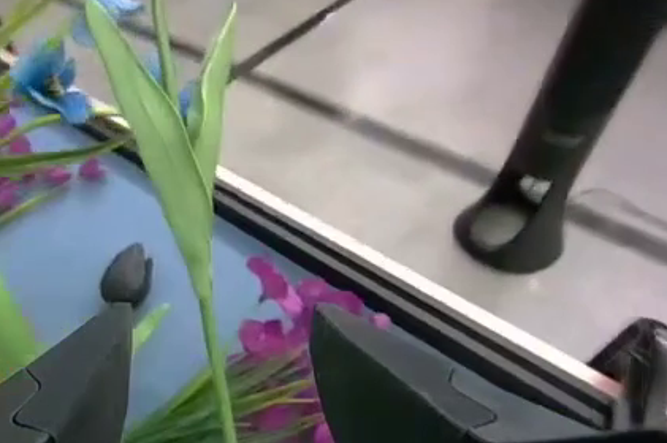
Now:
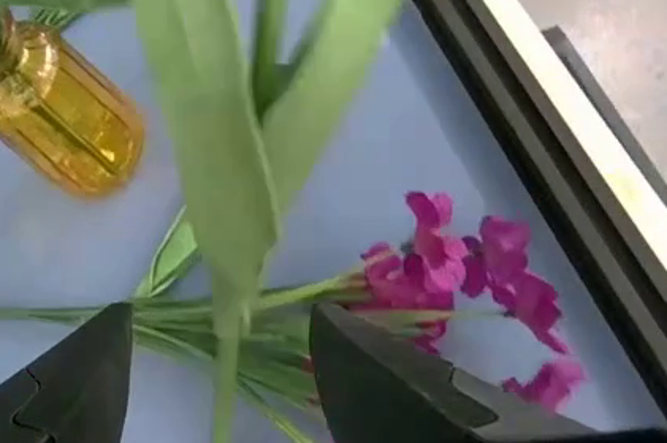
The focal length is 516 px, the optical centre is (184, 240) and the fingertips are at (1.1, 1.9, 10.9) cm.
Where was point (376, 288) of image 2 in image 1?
[254, 351]
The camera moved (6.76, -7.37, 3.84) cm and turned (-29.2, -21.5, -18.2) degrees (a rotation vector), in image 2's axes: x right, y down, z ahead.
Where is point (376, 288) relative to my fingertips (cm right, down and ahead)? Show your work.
In image 1: (254, 351)
Lens distortion: small
Without the rotation = (254, 351) rotated by (29.2, 21.5, 18.2) degrees = (475, 134)
Shift in y = 134 - 288 = -154 px
Pixels from centre = 134 - 240 = -106 px
Depth = (focal length · move down - pixels from centre · move ahead) / shift = (516 · (-7.37) - (-106) · 3.84) / (-154) = (-3802.92 - (-407.04)) / (-154) = -3395.88 / (-154) = 22.1 cm
Right of the camera = (x - centre x) · depth / focal length = (376 - 184) · 22.1 / 516 = 8.2 cm
Down from the camera = (y - centre y) · depth / focal length = (288 - 240) · 22.1 / 516 = 2.1 cm
Offset = (right, down, depth) - fingertips = (8.2, 2.1, 22.1) - (1.1, 1.9, 10.9) = (7.1, 0.2, 11.2) cm
Is that point where the fingertips would close? no
